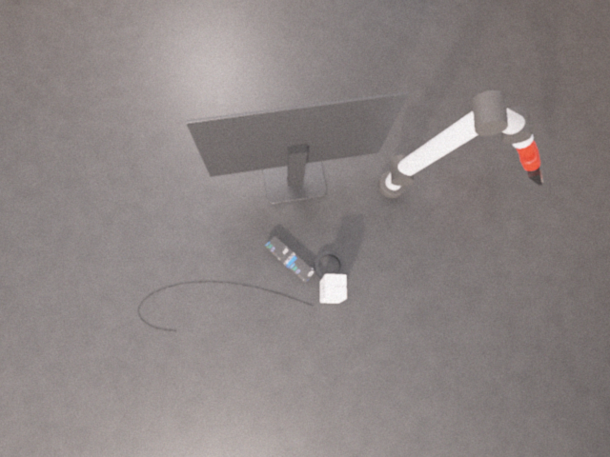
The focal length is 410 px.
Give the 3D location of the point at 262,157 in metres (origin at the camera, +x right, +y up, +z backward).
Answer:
(-0.132, 0.220, -1.257)

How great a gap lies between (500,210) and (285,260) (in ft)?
2.64

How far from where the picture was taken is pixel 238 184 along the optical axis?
1.47 metres

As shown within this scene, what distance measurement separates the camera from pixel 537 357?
4.503 ft

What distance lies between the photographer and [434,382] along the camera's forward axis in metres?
1.33

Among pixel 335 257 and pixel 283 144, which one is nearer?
pixel 283 144

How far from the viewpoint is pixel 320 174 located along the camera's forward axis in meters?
1.49

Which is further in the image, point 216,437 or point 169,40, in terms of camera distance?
point 169,40

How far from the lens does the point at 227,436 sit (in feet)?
4.13

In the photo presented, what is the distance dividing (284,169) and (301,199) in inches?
5.05

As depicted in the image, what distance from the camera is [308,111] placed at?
1043 millimetres

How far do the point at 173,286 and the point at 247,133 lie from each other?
59.7 centimetres

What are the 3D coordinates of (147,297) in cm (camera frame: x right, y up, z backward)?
(-52.8, -23.0, -135.0)

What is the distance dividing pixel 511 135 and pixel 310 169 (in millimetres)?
650

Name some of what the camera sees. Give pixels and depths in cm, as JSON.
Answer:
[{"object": "box", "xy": [290, 259], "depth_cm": 137.0}]

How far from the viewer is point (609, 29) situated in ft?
5.68

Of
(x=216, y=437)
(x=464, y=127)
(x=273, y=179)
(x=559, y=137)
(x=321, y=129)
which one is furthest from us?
(x=559, y=137)

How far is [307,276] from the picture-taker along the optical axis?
135.8 centimetres
